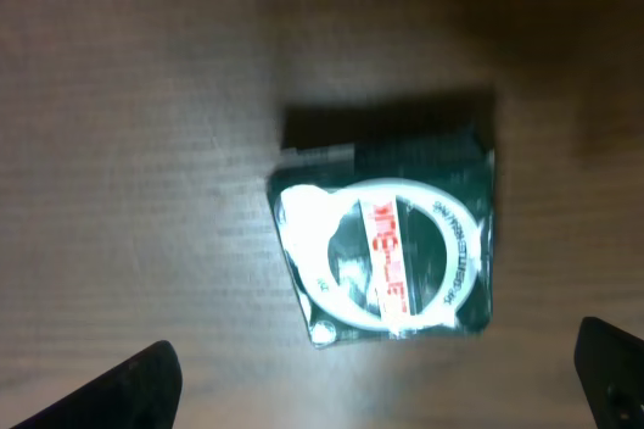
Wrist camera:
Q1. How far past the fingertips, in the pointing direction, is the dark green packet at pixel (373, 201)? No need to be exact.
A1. I'd say 0.03 m.

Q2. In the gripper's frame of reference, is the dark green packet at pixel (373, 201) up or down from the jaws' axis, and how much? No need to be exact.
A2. It's 0.03 m up in the gripper's frame.

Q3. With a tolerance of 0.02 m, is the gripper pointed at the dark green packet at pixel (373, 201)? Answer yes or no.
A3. no

